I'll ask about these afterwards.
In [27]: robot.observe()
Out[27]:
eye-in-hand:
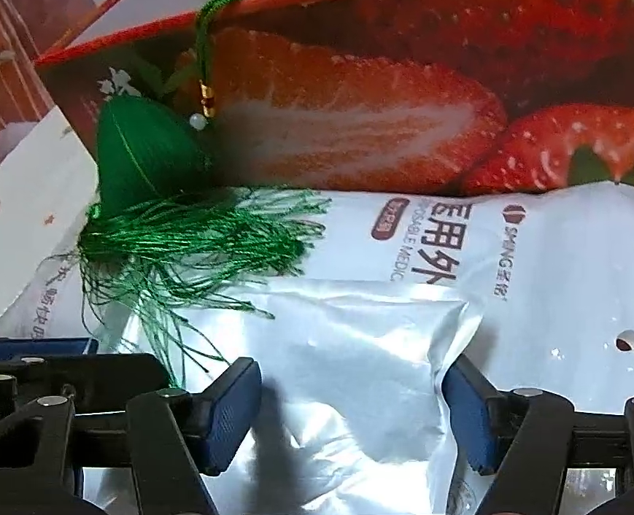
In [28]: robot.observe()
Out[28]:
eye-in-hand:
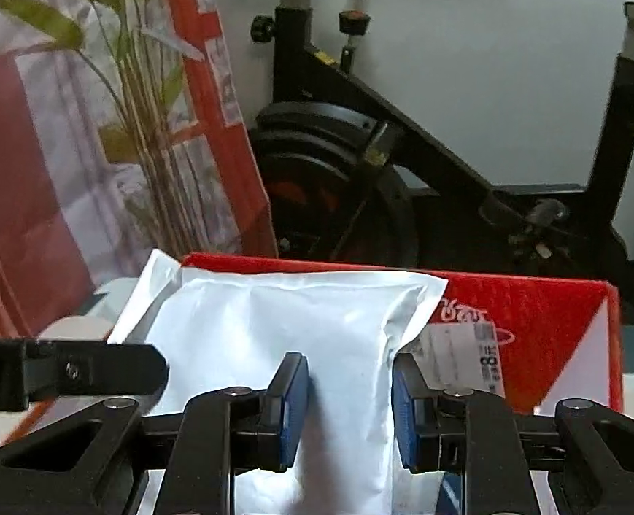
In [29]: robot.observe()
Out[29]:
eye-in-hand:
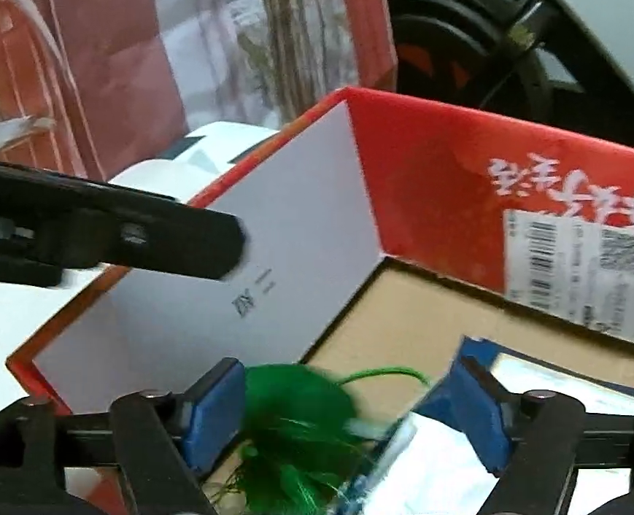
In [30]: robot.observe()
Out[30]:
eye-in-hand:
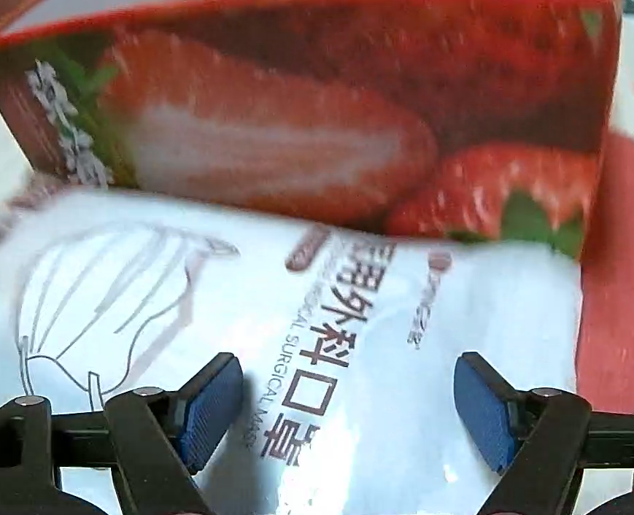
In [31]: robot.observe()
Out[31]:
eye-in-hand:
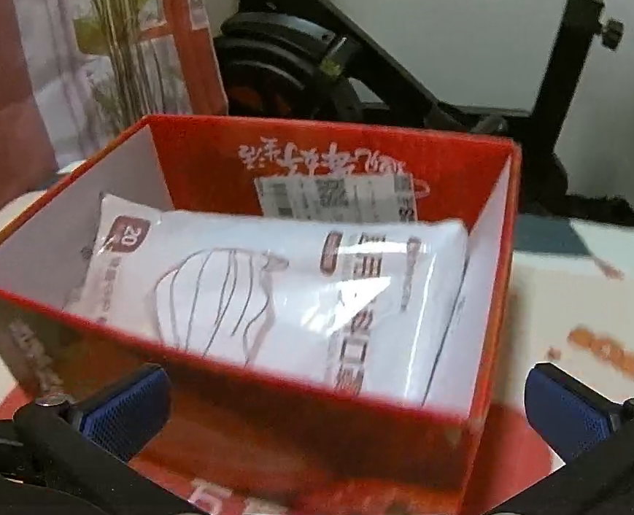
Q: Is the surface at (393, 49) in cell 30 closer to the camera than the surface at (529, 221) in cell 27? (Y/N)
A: Y.
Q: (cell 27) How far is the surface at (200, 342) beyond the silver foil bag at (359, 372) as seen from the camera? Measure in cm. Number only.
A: 3
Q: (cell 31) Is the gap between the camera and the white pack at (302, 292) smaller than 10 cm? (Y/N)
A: N.
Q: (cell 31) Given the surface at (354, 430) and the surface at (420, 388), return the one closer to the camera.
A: surface at (354, 430)
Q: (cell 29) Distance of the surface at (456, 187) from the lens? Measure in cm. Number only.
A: 28
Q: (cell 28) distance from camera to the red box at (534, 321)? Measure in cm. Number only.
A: 31
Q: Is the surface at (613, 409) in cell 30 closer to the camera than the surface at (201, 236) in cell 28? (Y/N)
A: Y.
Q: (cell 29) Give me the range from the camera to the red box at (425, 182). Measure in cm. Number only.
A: 30
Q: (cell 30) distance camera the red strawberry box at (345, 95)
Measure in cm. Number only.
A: 18
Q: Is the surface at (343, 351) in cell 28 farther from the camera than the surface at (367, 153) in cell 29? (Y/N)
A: N.
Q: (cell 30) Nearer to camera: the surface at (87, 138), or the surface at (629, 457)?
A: surface at (629, 457)
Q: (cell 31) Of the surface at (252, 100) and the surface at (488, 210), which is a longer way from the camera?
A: surface at (252, 100)
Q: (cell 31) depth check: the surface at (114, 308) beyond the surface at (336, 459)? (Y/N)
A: Y.
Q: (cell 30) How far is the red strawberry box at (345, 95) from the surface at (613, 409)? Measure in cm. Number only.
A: 15
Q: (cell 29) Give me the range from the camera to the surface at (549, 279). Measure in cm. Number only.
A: 28
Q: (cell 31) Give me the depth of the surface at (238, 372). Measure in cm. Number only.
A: 21
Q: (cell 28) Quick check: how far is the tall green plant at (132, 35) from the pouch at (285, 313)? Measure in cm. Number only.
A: 65
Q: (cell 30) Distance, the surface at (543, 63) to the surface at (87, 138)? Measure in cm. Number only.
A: 21
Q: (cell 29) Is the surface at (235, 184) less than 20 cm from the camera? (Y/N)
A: N.
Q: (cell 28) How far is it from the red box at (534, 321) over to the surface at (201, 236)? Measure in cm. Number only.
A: 61
